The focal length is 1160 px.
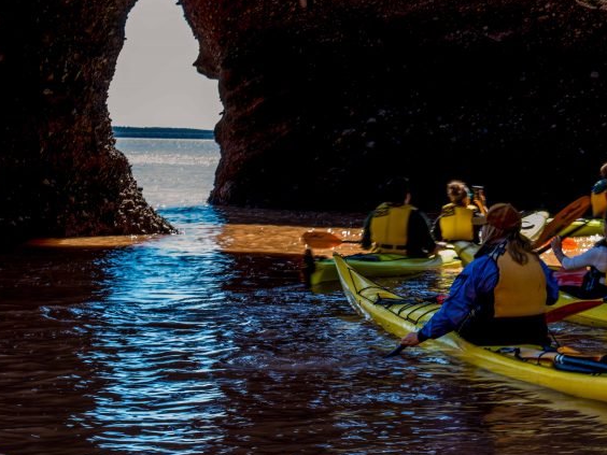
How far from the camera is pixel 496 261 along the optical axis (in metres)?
6.74

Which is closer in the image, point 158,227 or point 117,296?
point 117,296

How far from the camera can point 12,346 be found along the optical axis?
27.7ft

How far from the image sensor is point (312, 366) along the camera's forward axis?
7660 millimetres

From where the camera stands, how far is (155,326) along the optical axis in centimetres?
922

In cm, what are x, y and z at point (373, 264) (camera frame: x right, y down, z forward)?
(73, 38, 1199)

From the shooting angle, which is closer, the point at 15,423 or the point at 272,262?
the point at 15,423

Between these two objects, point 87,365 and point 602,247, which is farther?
point 602,247

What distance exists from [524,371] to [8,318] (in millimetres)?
4674

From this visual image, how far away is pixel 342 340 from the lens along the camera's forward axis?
858 cm

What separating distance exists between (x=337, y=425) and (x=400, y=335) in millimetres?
2340

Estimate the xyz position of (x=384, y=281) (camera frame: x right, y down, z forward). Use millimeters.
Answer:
(835, 553, 11935)

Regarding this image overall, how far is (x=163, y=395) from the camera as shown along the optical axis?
6.86m

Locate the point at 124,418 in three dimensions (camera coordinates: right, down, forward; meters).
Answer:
(-0.96, 1.03, 6.33)

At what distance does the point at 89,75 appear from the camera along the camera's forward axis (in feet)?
53.4

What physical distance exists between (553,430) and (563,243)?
9592 mm

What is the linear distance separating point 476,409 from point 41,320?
14.5 feet

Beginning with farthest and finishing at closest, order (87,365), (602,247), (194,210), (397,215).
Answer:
(194,210) → (397,215) → (602,247) → (87,365)

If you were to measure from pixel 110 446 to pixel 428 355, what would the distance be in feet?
9.07

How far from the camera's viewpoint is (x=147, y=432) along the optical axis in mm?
6048

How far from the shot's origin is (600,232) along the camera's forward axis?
16482 millimetres

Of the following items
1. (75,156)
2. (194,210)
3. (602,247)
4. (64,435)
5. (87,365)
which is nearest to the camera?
(64,435)

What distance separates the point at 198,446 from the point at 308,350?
2542mm
